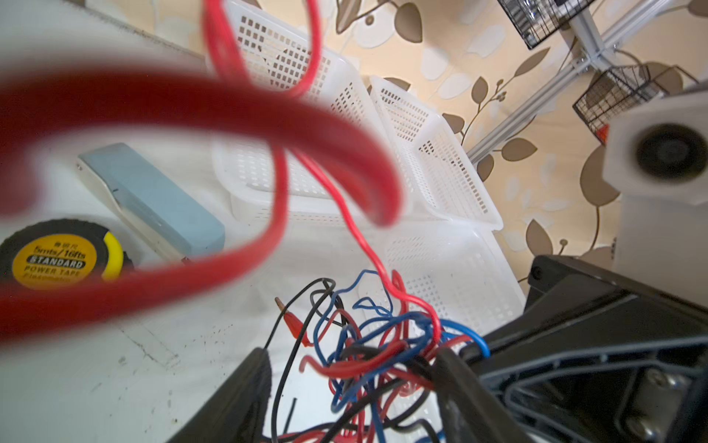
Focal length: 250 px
Question: Checking: how far is pixel column 146, row 194 from pixel column 298, row 375, in centimeters? Number only.
Answer: 22.2

Question: Straight-line distance, pixel column 408, row 281 to pixel column 409, row 128, in centimeters? Number only.
Answer: 41.2

Question: Pixel column 408, row 281 vs pixel column 298, row 375: how much deeper into the scene is the first, in centimeters? Number only.
Answer: 15.7

Question: Estimate the camera's range to pixel column 344, row 93. [centimeters] Number only.
Answer: 49.8

Question: Length of the straight line joining pixel column 506, row 146 and pixel column 344, row 93, in centimeters? Number only.
Answer: 59.2

Question: Need depth of pixel column 132, row 270 from the camera. [centimeters] Number only.
Answer: 22.5

